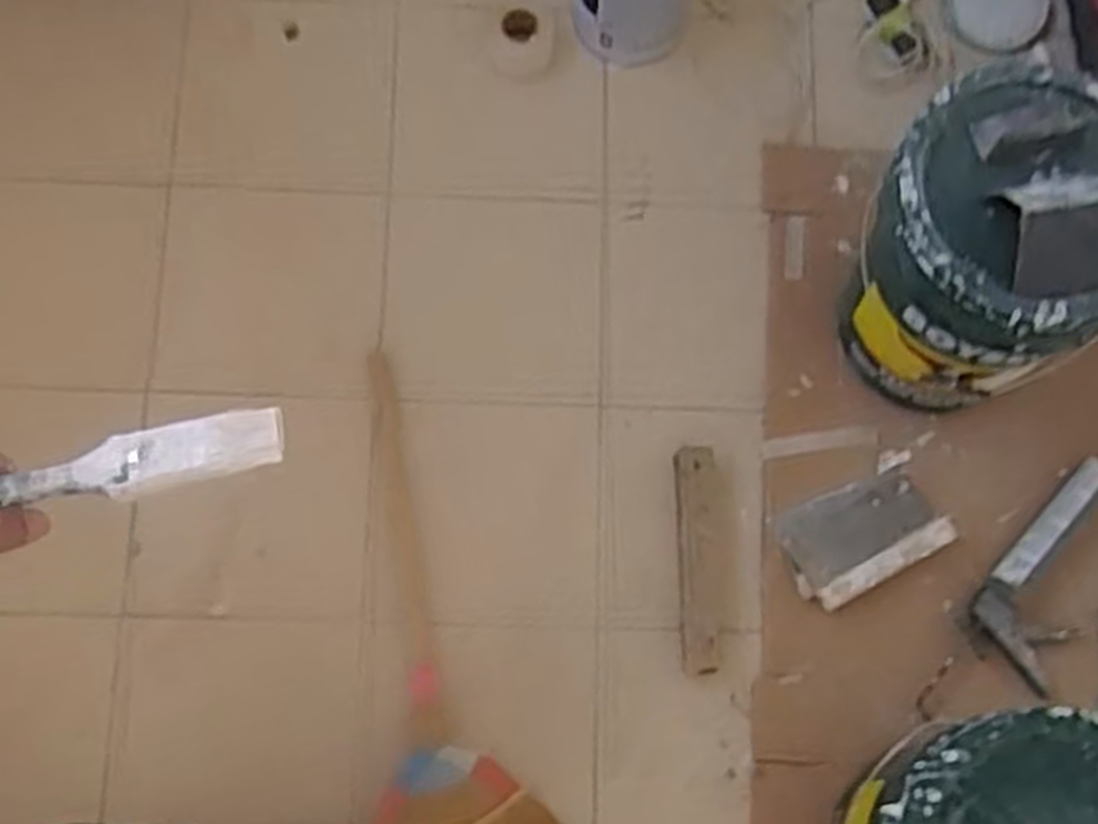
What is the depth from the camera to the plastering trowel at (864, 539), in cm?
143.1
